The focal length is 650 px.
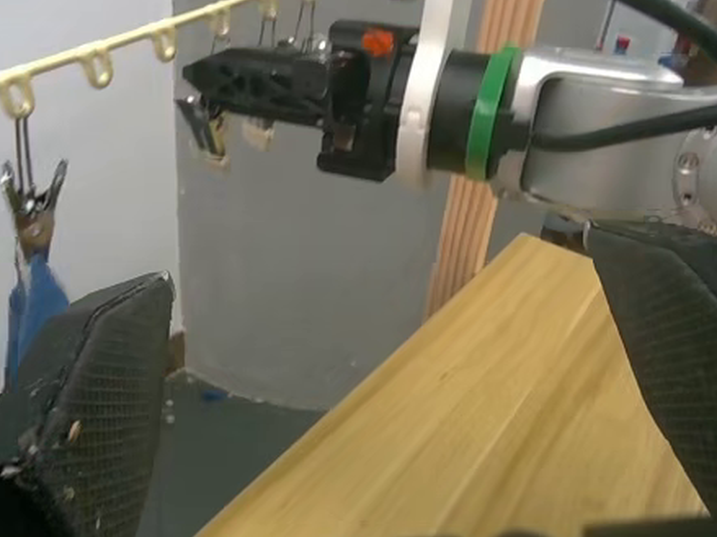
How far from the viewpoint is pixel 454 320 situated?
509 mm

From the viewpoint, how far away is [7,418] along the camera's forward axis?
66 millimetres

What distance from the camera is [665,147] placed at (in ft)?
0.67

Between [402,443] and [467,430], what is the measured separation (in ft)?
0.15

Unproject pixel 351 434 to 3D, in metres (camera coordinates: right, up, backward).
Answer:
(-0.004, -0.100, -0.395)

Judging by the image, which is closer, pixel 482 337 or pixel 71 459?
pixel 71 459

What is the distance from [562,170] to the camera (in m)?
0.22

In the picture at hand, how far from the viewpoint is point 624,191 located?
214 millimetres

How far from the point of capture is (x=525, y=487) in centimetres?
37.6

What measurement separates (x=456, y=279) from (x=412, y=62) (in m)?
0.36

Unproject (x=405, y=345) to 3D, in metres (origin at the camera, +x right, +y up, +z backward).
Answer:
(0.034, -0.055, -0.476)

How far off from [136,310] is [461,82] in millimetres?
157

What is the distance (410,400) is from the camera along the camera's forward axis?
427 millimetres

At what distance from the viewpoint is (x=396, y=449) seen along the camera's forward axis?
15.31 inches

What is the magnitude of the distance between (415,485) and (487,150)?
221 millimetres

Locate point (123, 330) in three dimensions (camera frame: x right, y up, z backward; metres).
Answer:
(-0.032, -0.008, -0.086)

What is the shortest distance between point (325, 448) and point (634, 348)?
0.31m

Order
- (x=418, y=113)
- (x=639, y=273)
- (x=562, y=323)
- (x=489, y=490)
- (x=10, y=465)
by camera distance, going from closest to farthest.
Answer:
(x=10, y=465) < (x=639, y=273) < (x=418, y=113) < (x=489, y=490) < (x=562, y=323)

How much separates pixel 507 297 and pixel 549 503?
8.28 inches

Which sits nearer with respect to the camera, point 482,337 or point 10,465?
point 10,465

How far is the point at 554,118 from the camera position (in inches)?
8.44

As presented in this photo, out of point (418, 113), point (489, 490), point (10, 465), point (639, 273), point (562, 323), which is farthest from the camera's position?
point (562, 323)

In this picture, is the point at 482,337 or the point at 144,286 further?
the point at 482,337
